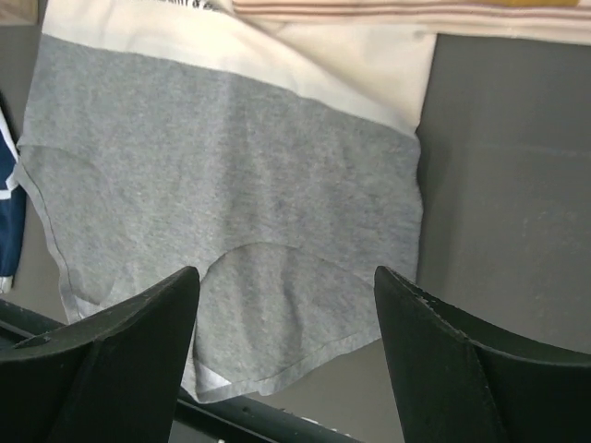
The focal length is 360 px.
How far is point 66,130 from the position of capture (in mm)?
291

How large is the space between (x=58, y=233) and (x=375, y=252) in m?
0.27

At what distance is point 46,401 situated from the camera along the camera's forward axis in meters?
0.06

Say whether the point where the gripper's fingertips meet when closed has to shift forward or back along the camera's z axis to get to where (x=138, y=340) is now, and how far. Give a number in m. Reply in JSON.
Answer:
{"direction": "back", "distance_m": 0.060}

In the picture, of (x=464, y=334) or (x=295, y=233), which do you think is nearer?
(x=464, y=334)

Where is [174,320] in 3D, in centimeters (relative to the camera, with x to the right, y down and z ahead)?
(-3.9, 3.1, 11.5)

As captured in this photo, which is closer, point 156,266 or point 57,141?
point 156,266

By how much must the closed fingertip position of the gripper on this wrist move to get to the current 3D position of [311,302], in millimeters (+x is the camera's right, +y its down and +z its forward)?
(14, 27, 71)

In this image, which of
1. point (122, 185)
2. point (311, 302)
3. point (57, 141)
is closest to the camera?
point (311, 302)

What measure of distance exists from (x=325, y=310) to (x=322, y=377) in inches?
1.71

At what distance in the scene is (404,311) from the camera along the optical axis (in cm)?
11.0

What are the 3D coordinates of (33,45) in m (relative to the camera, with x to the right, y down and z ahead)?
(-0.217, -0.149, 0.297)

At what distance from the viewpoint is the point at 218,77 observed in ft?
0.76

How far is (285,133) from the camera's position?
0.711ft

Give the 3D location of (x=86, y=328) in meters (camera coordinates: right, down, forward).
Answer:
(-0.049, 0.024, 0.083)

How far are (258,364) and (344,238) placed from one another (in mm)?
105

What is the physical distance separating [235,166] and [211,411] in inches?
7.12

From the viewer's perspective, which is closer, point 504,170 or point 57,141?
point 504,170

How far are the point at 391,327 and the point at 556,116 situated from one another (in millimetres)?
129

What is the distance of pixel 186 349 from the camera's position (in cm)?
13.0

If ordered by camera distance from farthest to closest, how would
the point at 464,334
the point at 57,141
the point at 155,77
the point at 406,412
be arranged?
the point at 57,141 > the point at 155,77 > the point at 406,412 > the point at 464,334

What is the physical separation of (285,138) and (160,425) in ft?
0.53

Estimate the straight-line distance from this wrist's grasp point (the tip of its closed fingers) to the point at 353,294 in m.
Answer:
0.07

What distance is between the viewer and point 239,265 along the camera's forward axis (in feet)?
0.78

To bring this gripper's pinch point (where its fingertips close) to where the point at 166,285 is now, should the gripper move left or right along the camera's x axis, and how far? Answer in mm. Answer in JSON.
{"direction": "left", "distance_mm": 38}

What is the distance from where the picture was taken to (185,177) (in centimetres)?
24.8

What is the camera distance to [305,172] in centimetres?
21.4
